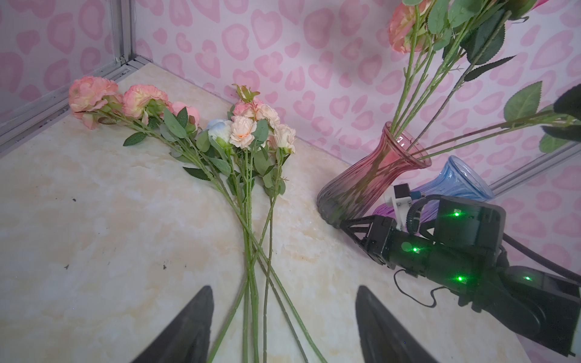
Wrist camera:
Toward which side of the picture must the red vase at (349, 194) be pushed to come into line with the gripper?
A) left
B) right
A
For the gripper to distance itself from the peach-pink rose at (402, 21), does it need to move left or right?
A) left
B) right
A
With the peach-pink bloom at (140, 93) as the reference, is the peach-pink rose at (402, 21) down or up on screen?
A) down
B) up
B
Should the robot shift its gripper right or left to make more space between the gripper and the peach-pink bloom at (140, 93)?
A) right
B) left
A
